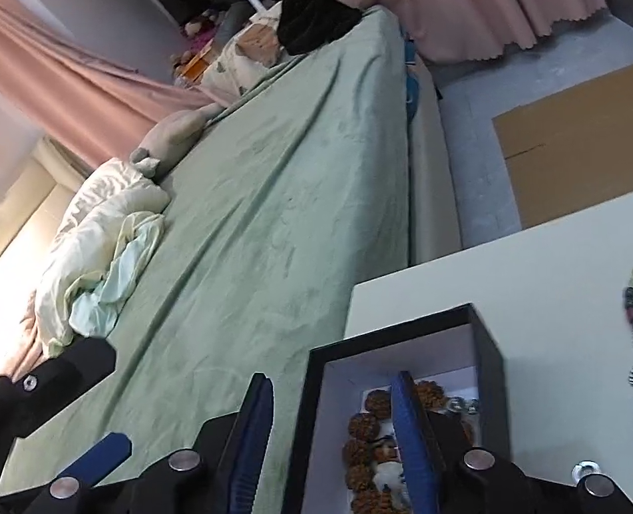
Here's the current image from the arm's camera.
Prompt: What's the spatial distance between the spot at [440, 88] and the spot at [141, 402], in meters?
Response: Looks like 1.601 meters.

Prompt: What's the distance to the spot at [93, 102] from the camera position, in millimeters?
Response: Estimated at 1852 millimeters.

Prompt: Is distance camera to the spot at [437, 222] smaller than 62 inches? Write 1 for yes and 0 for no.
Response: 1

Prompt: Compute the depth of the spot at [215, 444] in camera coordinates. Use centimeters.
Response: Roughly 8.6 centimeters from the viewpoint.

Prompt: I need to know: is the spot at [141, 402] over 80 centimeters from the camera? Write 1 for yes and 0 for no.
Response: 0

